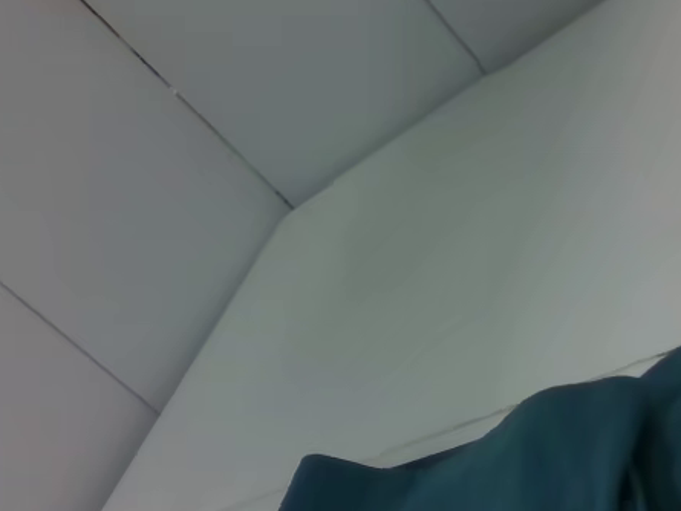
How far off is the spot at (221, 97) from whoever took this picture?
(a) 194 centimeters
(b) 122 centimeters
b
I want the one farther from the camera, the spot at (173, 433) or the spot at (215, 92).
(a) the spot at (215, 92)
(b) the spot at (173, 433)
a
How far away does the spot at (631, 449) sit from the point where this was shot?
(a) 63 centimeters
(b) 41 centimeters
b
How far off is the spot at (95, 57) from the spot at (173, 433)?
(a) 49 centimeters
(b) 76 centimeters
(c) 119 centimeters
a
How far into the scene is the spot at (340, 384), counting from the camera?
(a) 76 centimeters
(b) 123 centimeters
a
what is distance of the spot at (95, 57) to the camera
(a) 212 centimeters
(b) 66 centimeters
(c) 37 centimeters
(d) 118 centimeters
d
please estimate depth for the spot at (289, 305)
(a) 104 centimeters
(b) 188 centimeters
a
